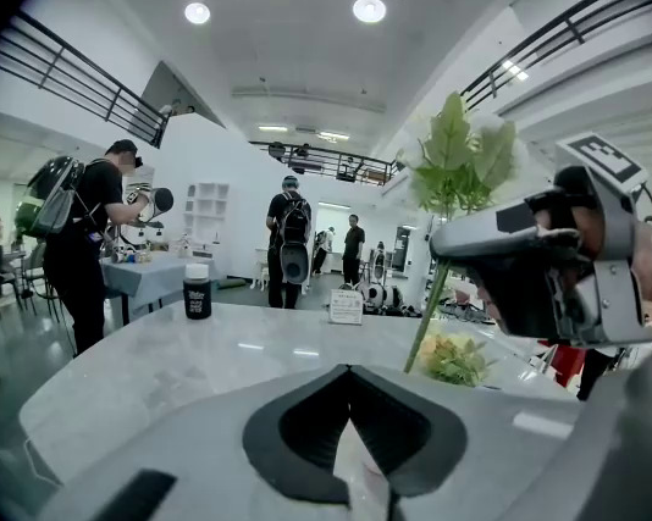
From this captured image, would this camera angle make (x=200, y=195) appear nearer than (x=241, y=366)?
No

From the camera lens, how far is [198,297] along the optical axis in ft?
1.60

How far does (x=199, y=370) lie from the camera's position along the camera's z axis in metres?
0.30

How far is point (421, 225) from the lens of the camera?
2781 millimetres

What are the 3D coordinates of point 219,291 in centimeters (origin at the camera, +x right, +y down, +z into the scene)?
(-179.2, 48.5, 288.5)

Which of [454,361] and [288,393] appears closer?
[288,393]

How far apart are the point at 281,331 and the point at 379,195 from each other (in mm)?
5206

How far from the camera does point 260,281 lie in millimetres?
3335

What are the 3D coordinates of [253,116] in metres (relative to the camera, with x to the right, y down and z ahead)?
(-2.341, -4.474, 4.880)

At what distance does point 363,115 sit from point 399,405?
661.1cm

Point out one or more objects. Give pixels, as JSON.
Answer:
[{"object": "stem", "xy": [429, 315]}]

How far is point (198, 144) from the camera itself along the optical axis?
3.05 metres

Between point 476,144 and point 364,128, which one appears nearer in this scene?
point 476,144

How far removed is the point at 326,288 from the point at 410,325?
10.783ft

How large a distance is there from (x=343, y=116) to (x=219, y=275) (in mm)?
5554

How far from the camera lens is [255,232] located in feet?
11.35

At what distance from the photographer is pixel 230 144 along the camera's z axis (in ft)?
10.58

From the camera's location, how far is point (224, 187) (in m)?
3.26
